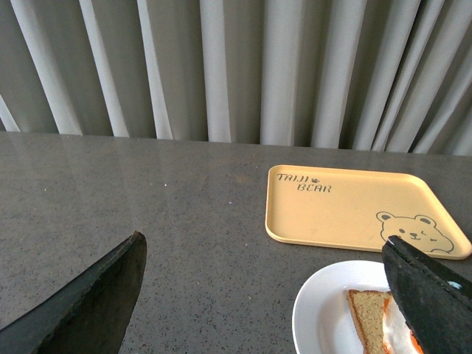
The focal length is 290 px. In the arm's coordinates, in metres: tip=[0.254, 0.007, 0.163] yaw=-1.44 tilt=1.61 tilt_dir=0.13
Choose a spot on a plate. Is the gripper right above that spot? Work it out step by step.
Plate: pixel (316, 317)
Spot straight below the gripper: below the image
Error right in the image ≈ 0.086 m
Error up in the image ≈ 0.132 m
Image right, in the arm's axes = (cos(yaw), sin(yaw)) = (cos(-1.44), sin(-1.44)) = (0.130, -0.991)
Image up, in the arm's axes = (-sin(yaw), cos(yaw)) = (0.991, 0.130)
Move = error right × image right + error up × image up = 0.086 × (0.130, -0.991) + 0.132 × (0.991, 0.130) = (0.142, -0.068) m
Target = tip + move = (0.254, 0.007) + (0.142, -0.068) = (0.396, -0.061) m
Length of the move = √(0.142² + (-0.068)²) = 0.157 m
Lined up (within 0.02 m)? 0.157 ≥ 0.02, so no
